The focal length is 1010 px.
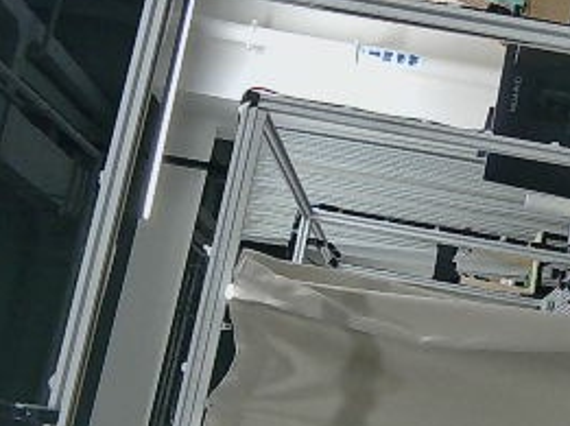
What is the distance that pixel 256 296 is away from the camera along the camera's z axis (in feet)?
6.520

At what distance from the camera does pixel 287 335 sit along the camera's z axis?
6.529 feet

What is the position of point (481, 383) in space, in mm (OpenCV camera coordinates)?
(379, 330, 1920)

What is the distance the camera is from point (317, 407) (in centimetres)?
197.2

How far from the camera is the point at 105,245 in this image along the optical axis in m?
1.431

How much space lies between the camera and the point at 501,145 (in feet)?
6.728

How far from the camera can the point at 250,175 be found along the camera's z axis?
214.4 centimetres

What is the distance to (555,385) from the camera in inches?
74.65

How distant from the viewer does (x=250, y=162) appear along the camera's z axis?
214.9 cm

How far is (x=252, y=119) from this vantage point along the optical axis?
215.9 centimetres
